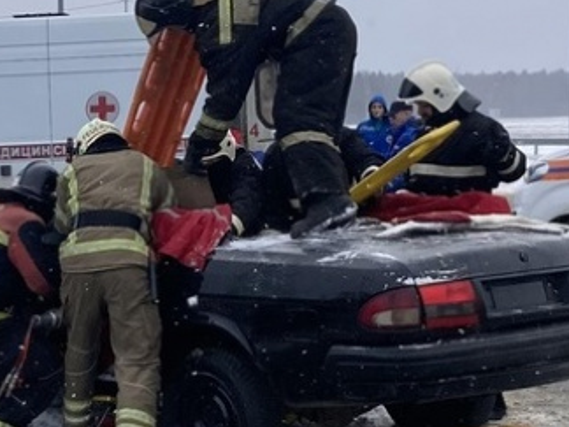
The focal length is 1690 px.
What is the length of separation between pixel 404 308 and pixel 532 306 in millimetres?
717

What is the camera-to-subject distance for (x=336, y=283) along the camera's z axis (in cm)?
676

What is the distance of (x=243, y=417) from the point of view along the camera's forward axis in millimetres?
7083

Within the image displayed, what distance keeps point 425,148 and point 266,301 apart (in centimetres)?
139

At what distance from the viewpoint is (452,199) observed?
26.7ft

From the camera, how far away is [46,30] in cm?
1795

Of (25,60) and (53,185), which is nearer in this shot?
(53,185)

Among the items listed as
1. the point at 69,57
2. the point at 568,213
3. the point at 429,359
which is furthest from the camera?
the point at 69,57

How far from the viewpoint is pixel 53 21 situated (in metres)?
18.0

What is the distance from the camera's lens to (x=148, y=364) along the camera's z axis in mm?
7255

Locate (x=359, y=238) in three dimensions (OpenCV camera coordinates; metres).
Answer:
(0.32, 0.10, 7.27)

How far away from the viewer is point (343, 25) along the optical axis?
310 inches

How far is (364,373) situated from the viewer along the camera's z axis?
668 centimetres

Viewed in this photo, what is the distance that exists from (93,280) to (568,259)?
2.05m

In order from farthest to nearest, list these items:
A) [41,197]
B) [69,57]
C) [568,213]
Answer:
[69,57] → [568,213] → [41,197]

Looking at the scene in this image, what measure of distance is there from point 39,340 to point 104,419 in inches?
20.1

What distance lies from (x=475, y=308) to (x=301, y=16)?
1.76m

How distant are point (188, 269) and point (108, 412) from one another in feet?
3.15

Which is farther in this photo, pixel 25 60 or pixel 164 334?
pixel 25 60

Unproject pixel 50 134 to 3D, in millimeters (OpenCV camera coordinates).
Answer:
(-2505, -843, 17960)

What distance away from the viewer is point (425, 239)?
7.19 meters

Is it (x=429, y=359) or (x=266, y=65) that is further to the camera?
(x=266, y=65)

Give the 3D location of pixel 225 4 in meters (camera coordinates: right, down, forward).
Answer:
(-0.27, -0.97, 7.77)
